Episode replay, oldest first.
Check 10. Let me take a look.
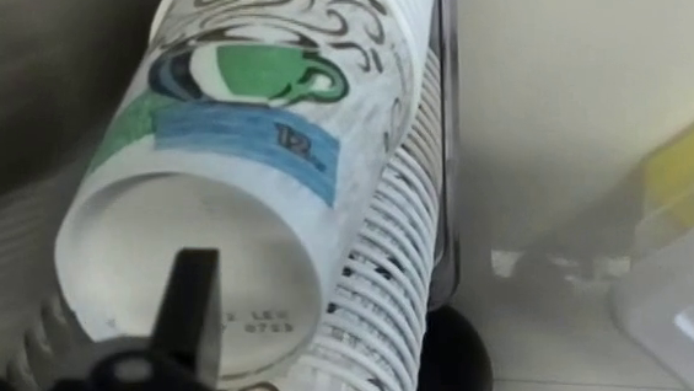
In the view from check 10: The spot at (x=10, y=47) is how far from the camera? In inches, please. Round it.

About 11 inches.

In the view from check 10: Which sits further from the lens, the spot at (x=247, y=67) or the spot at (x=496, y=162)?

The spot at (x=496, y=162).

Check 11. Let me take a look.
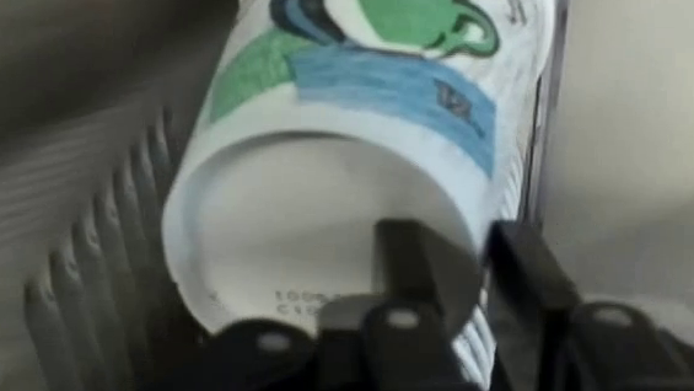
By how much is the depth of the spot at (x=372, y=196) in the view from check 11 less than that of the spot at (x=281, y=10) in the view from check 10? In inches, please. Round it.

3 inches.

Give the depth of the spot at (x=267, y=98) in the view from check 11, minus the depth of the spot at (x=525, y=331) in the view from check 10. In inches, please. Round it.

-17 inches.

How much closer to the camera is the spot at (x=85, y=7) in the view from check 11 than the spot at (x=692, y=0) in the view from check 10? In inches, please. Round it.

7 inches.

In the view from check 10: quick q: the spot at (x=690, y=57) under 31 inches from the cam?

Yes.

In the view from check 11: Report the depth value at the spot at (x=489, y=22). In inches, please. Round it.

About 8 inches.

